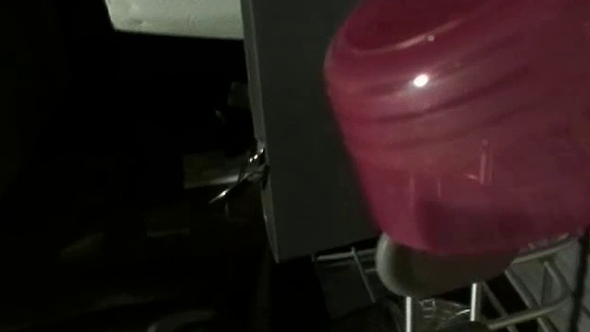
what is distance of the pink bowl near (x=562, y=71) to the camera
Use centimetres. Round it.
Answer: Somewhere near 14 centimetres.
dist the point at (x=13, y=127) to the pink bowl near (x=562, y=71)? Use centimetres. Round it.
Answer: It comes to 108 centimetres.
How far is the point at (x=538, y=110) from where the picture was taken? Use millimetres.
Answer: Depth: 141 millimetres.
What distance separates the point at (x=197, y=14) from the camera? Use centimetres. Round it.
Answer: Looks like 74 centimetres.
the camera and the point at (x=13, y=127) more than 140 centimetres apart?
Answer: No
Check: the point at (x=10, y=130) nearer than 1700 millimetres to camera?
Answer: Yes
